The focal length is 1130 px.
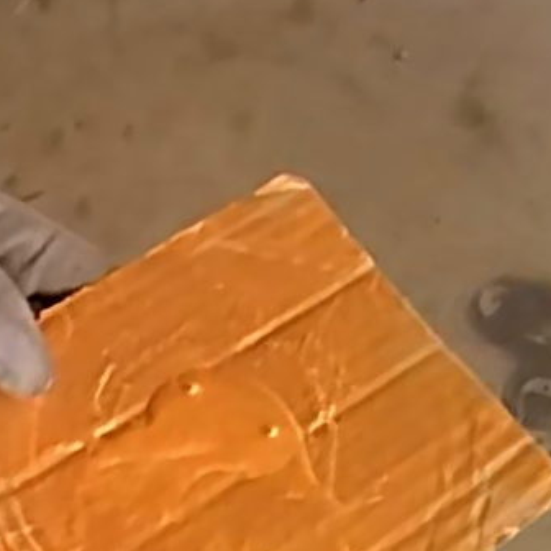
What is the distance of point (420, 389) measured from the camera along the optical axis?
0.375 m

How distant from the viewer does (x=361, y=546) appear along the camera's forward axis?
1.132 ft

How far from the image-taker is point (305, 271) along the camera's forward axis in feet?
1.309

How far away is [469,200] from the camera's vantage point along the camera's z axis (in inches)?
71.82

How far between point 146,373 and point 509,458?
12.2cm

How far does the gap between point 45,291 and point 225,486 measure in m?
0.094

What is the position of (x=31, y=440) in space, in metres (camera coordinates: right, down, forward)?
(-0.078, 0.053, 0.361)

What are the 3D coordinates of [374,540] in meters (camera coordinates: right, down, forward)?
(0.031, 0.082, 0.347)

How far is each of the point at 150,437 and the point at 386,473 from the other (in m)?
0.076

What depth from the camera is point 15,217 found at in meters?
0.393

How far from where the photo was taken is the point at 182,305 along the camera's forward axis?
1.275 ft

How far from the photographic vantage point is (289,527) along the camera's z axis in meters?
0.348

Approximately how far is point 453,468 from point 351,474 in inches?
1.30

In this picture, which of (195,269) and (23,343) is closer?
(23,343)

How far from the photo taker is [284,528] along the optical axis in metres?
0.347

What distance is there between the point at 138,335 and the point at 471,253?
4.720 feet

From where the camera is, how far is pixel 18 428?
362 mm

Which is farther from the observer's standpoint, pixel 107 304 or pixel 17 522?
pixel 107 304

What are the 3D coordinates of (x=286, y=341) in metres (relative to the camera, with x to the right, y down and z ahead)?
(0.004, 0.023, 0.383)

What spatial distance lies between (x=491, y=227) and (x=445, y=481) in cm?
143.7
